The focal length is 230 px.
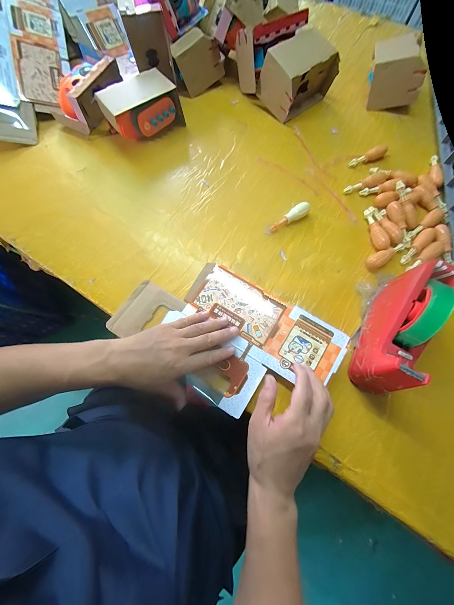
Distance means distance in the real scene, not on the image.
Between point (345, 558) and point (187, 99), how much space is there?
1.652 m

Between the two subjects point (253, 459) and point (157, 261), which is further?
point (157, 261)

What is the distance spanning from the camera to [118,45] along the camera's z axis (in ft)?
2.257

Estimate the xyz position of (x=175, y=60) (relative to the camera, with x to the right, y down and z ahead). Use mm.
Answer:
(-124, -589, 560)

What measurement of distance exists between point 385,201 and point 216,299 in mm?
420

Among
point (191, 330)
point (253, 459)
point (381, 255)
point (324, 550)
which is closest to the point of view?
point (253, 459)

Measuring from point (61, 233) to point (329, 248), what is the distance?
555 millimetres

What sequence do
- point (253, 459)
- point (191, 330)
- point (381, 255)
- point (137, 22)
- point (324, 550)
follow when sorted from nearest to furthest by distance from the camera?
1. point (253, 459)
2. point (191, 330)
3. point (381, 255)
4. point (137, 22)
5. point (324, 550)

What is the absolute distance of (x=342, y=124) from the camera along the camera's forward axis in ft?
1.939

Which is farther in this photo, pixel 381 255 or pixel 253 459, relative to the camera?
pixel 381 255

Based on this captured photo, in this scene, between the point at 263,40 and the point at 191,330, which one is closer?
the point at 191,330

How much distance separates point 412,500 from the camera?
0.325 m

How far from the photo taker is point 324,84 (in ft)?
1.920

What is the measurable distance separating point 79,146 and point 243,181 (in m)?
0.414

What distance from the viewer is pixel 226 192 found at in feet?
1.684

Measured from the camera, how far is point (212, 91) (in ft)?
2.080

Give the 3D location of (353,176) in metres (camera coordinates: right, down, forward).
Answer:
(0.294, -0.292, 0.534)

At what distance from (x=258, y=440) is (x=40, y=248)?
0.535 metres

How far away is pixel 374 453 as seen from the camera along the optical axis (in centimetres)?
34.5

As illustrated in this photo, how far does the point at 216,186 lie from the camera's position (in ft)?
1.703

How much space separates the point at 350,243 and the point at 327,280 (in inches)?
4.04

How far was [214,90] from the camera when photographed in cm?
63.5

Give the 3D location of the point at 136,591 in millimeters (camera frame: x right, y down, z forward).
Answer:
(-73, 235, 187)
